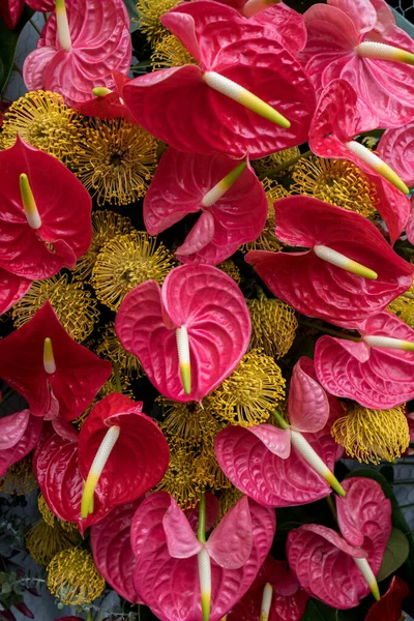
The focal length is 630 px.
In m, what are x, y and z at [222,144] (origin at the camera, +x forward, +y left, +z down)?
(0.52, -0.01, -0.14)

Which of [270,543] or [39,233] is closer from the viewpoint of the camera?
[39,233]

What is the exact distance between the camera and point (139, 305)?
0.52m

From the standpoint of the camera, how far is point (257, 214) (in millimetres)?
541

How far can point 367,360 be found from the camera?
2.03ft

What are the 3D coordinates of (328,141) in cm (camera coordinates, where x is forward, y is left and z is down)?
(53, -10, -14)

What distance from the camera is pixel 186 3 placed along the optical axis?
1.64 ft

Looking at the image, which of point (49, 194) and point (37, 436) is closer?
point (49, 194)

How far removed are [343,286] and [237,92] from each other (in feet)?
0.65

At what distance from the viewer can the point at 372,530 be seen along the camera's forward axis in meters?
0.69

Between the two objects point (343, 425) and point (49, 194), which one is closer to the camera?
point (49, 194)

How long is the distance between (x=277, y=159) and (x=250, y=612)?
0.51 metres

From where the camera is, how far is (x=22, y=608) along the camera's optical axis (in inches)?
28.5

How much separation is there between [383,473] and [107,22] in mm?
655

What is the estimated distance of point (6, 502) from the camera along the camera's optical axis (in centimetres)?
81

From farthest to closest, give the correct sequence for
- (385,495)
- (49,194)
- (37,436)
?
(385,495) → (37,436) → (49,194)

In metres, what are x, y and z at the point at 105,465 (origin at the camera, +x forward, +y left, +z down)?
(0.57, 0.09, 0.14)

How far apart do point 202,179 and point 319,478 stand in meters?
0.31

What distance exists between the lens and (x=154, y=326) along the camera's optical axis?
0.53 meters

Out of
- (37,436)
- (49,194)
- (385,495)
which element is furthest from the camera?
(385,495)

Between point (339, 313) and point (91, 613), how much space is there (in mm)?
455

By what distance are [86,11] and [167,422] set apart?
404 millimetres

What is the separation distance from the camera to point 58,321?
52 centimetres
